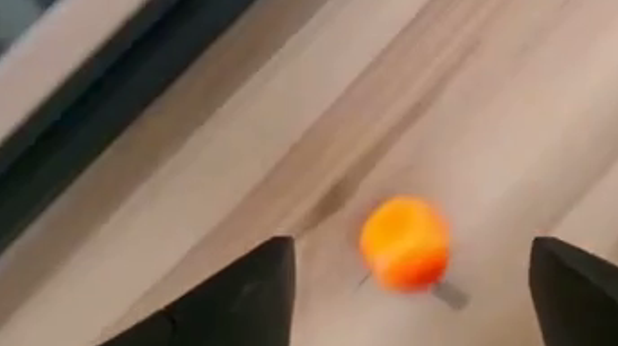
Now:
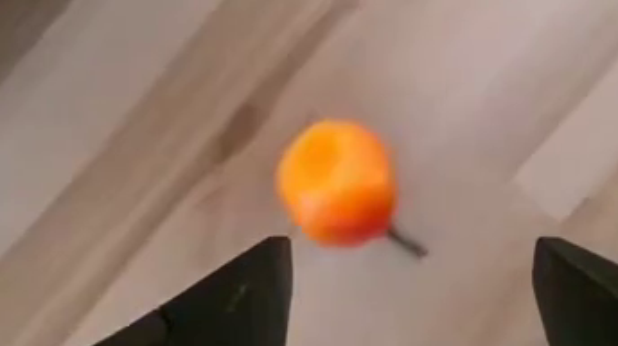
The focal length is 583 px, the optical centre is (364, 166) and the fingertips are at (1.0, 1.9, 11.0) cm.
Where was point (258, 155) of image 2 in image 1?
[342, 224]
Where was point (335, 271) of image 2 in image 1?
[398, 313]
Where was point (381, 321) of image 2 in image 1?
out of view
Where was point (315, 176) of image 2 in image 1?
[391, 236]
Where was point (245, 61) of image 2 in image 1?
[336, 157]
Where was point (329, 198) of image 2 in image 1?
[401, 253]
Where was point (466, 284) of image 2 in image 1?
[497, 328]
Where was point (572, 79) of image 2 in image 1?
[586, 170]
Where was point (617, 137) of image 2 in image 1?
out of view
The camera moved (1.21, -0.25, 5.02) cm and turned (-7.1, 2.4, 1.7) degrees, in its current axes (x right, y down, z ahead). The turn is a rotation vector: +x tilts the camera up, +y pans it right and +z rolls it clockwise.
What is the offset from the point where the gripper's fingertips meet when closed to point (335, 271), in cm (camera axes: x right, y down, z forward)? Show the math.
In image 1: (398, 313)
Lens distortion: small
With the camera's turn undone = (398, 313) rotated by (7.1, -2.4, -1.7) degrees = (376, 237)
Parallax in x = 376 - 335 = 41 px
Pixels from centre = 376 - 364 = 12 px
Depth = (focal length × move right - pixels from centre × move ahead) / parallax = (583 × 1.21 - 12 × 5.02) / 41 = (705.43 - 60.24) / 41 = 645.19 / 41 = 15.7 cm
Right of the camera = (x - centre x) × depth / focal length = (335 - 364) × 15.7 / 583 = -0.8 cm
Down from the camera = (y - centre y) × depth / focal length = (271 - 166) × 15.7 / 583 = 2.8 cm
From the fingertips = (right, down, depth) - fingertips = (-0.8, 2.8, 15.7) - (1.0, 1.9, 11.0) = (-1.8, 0.9, 4.7) cm
Would the fingertips close on that exact spot? no
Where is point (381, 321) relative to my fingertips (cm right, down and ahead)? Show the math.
In image 1: out of view, so can't triangulate
Estimated depth ≈ 16.1 cm
Right of the camera = (x - centre x) × depth / focal length = (381 - 364) × 16.1 / 583 = 0.5 cm
Down from the camera = (y - centre y) × depth / focal length = (321 - 166) × 16.1 / 583 = 4.3 cm
From the fingertips = (right, down, depth) - fingertips = (0.5, 4.3, 16.1) - (1.0, 1.9, 11.0) = (-0.5, 2.4, 5.1) cm
Would the fingertips close on that exact spot? no
